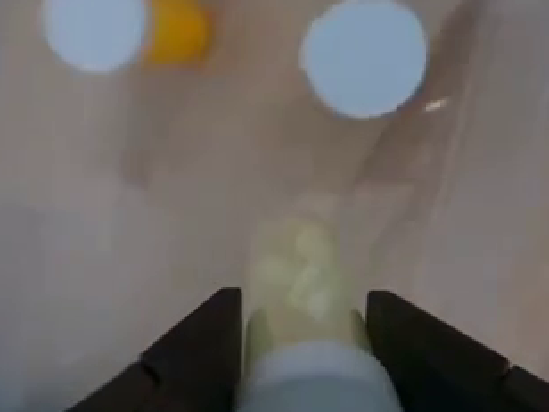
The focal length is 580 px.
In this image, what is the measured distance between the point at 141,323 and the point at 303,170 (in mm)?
93

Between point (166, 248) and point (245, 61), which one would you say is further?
point (166, 248)

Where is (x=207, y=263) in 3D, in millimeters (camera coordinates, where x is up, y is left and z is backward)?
(-22, 26, -221)

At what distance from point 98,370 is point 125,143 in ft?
0.325

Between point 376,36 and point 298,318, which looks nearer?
point 298,318

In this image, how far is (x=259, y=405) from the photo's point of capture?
0.268 feet

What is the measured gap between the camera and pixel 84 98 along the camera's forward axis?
212 millimetres

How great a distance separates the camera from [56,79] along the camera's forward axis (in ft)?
0.695

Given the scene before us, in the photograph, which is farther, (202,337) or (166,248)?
(166,248)

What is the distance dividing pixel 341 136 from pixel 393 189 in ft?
0.086

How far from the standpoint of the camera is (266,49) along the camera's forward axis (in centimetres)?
19.7

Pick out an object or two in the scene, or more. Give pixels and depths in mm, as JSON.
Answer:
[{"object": "white cap", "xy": [312, 393], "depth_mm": 81}]

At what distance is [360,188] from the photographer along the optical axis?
20.5cm

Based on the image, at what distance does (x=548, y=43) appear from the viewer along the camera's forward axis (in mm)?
184

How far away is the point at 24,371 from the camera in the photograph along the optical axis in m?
0.249

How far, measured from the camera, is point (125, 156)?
0.707ft

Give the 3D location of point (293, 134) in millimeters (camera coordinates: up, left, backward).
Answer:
(25, -6, -204)
